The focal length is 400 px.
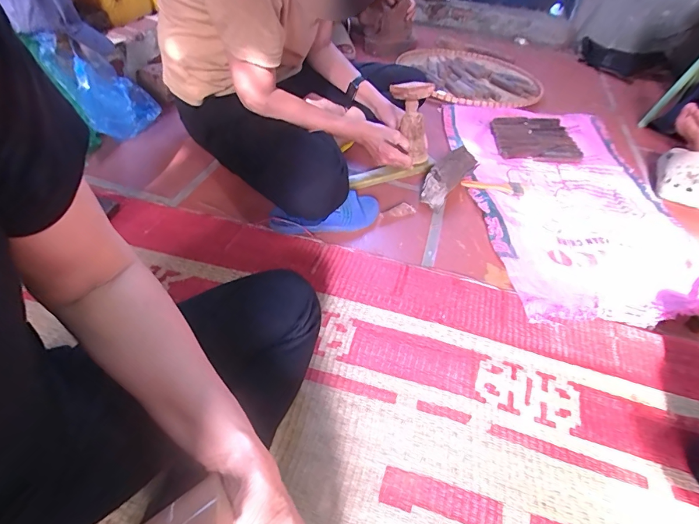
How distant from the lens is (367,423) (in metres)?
0.523

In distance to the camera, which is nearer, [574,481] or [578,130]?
[574,481]

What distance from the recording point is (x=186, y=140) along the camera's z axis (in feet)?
3.069

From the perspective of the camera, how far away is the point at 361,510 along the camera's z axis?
1.480 feet

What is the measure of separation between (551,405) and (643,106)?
118.9 centimetres

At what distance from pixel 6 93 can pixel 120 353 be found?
0.207m

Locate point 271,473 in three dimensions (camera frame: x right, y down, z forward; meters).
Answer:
(-0.063, 0.170, 0.320)

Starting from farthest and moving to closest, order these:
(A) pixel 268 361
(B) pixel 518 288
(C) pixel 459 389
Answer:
1. (B) pixel 518 288
2. (C) pixel 459 389
3. (A) pixel 268 361

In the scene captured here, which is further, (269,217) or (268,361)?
(269,217)

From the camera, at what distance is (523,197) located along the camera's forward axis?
0.901 m

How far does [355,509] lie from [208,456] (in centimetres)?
21.6

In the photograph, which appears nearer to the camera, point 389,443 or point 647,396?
point 389,443

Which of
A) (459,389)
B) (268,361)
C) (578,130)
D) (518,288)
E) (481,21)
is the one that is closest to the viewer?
(268,361)

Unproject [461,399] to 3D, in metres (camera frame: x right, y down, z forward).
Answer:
(0.156, 0.192, 0.555)

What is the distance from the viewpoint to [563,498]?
47.7 cm

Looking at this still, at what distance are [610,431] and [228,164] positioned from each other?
796mm

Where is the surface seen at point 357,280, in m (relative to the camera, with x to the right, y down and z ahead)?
(0.014, 0.032, 0.687)

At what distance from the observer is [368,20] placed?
1.370 meters

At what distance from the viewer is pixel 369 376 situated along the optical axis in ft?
1.867

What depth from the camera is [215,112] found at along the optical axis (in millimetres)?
800

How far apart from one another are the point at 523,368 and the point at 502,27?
5.161ft

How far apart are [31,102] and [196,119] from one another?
66.7cm

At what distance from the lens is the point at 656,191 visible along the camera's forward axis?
3.113ft
